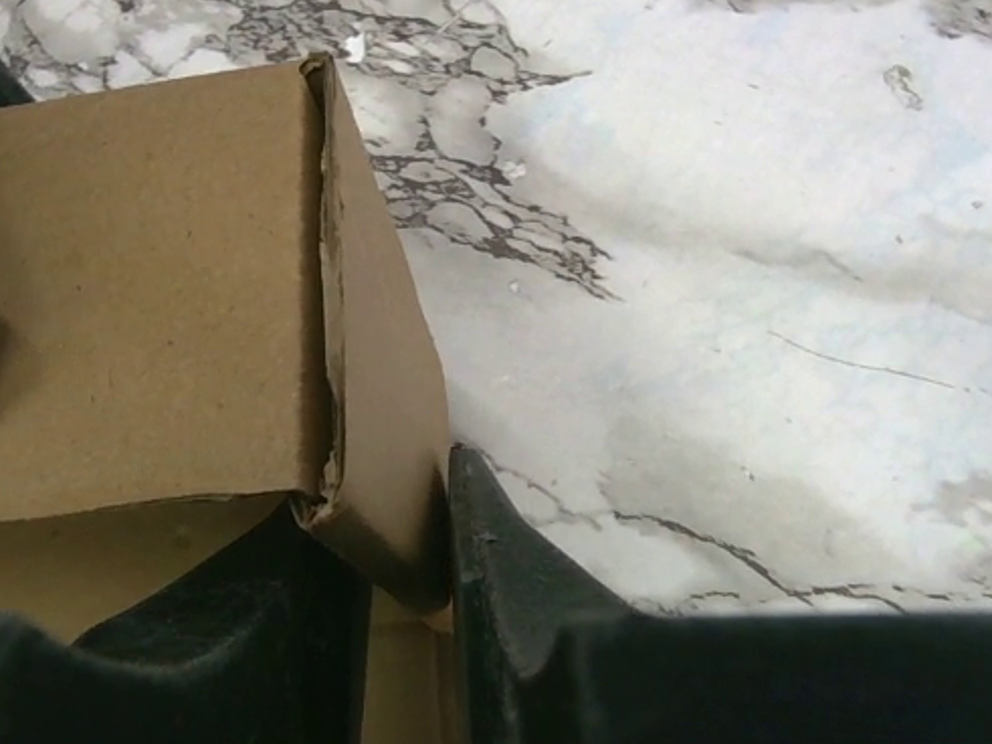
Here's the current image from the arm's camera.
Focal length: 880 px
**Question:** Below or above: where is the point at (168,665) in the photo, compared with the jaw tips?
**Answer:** The point at (168,665) appears below the jaw tips in the photo.

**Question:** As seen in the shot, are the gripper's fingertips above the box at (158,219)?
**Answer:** No.

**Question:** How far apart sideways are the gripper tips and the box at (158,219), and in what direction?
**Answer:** About 1 in to the left.

